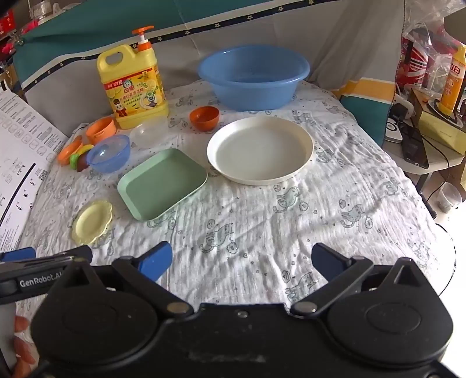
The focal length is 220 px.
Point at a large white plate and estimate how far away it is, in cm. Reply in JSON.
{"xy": [262, 150], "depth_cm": 38.7}
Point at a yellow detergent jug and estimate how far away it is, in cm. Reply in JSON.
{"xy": [131, 82], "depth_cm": 41.4}
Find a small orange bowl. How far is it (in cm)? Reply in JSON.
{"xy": [203, 116], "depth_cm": 46.0}
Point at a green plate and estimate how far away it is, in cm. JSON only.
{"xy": [169, 176], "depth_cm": 36.7}
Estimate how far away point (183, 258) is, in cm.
26.3
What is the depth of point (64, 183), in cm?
39.8
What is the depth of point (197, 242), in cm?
27.8
